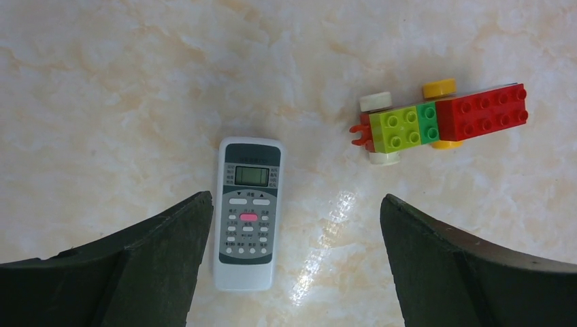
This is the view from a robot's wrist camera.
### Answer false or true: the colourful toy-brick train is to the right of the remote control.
true

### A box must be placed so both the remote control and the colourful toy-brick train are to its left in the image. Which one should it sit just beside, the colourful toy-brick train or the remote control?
the colourful toy-brick train

